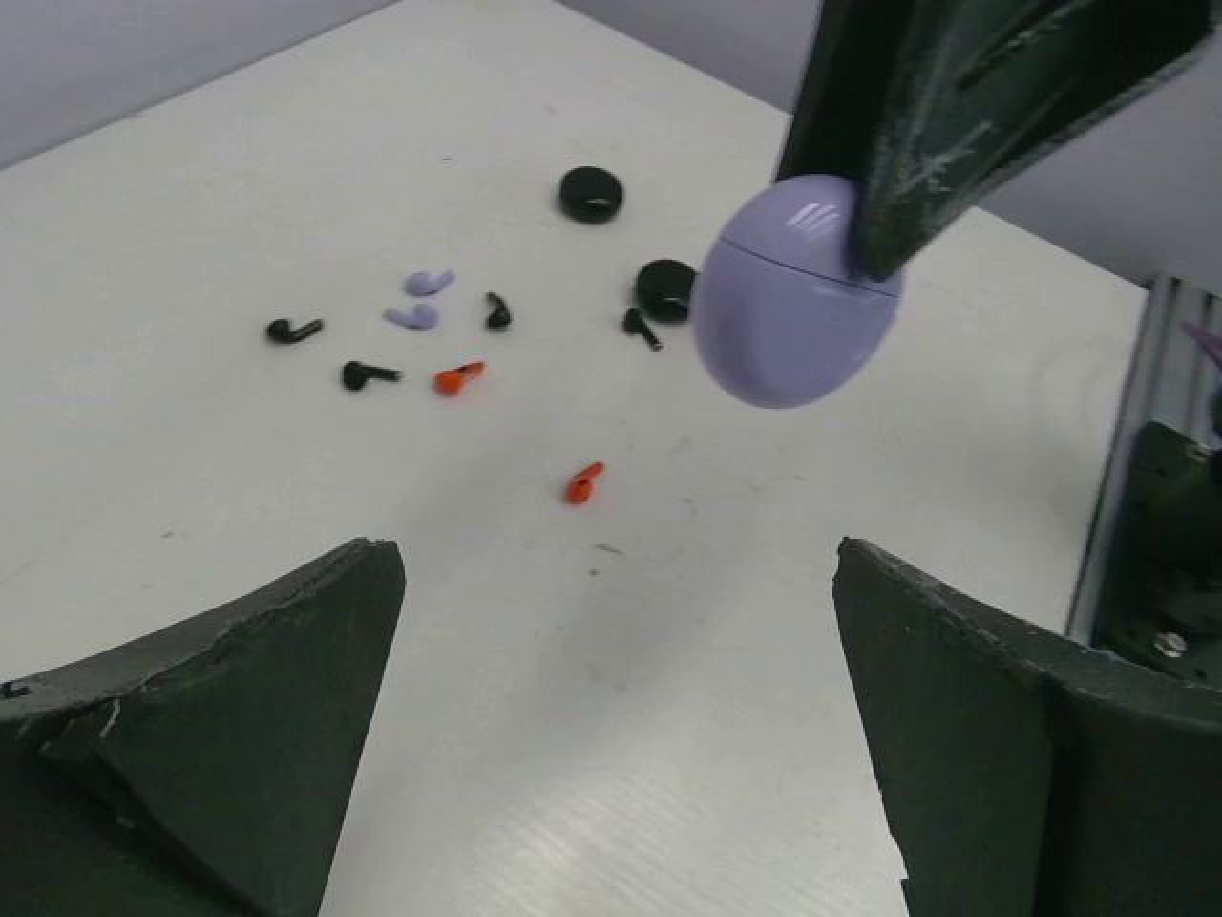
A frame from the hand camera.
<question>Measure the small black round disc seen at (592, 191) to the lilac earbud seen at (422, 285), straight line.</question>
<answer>about 151 mm</answer>
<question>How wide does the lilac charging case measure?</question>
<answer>about 34 mm</answer>
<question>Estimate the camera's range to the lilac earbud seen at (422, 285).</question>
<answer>about 476 mm</answer>
